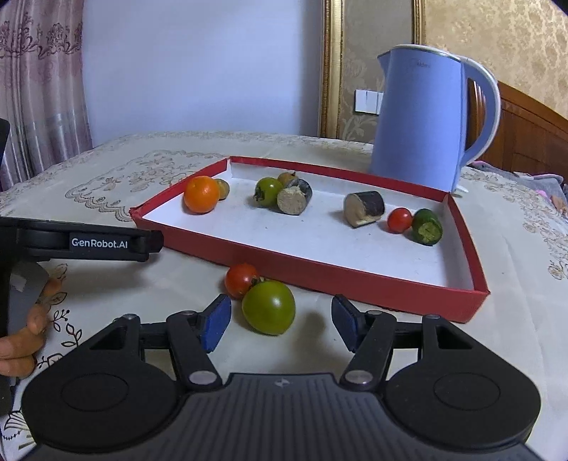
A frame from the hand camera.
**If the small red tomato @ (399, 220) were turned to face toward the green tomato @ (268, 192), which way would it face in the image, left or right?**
left

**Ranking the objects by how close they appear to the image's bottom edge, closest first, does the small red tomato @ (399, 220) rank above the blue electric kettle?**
yes

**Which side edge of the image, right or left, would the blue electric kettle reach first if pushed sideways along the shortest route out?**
right

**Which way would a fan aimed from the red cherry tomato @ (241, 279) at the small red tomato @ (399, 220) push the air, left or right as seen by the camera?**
right

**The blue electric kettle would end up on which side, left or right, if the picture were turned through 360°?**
right

